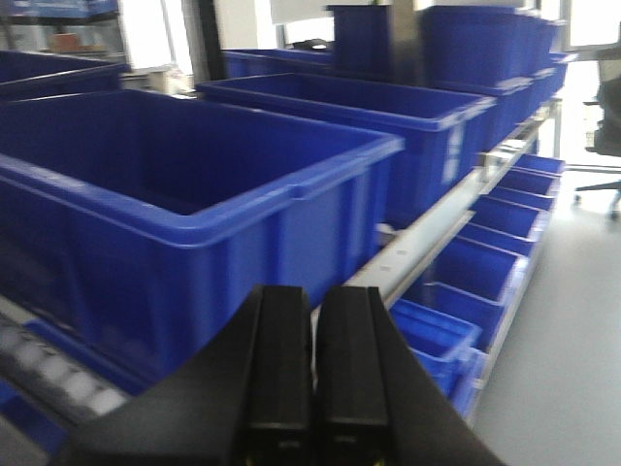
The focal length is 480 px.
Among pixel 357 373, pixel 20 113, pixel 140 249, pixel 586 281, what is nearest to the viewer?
pixel 357 373

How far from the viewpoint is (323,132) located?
0.591 m

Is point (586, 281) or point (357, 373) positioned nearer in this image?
point (357, 373)

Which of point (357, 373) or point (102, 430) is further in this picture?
point (357, 373)

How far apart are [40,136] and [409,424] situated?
2.308 ft

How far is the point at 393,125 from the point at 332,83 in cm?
40.6

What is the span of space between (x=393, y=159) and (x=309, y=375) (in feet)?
2.143

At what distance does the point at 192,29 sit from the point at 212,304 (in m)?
0.876

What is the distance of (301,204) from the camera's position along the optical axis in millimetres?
437

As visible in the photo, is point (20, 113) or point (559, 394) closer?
point (20, 113)

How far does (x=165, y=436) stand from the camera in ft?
0.204

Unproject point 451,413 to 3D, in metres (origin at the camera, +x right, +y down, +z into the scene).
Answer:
(0.024, 0.032, 0.077)

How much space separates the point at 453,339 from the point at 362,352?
1.031 metres

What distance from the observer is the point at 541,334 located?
5.609ft

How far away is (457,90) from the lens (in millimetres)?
1100

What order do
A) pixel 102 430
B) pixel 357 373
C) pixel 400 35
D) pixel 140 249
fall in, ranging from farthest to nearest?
pixel 400 35 → pixel 140 249 → pixel 357 373 → pixel 102 430

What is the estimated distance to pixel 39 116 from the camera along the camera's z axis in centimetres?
64.9

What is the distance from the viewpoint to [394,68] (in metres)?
1.065

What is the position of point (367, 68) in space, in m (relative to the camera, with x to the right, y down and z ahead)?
(0.162, -0.354, 1.199)

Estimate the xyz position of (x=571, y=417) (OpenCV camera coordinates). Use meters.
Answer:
(0.732, 0.564, 1.322)

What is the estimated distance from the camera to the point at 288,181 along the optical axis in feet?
1.302

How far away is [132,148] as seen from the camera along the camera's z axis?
783 millimetres

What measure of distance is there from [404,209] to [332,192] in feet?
0.920
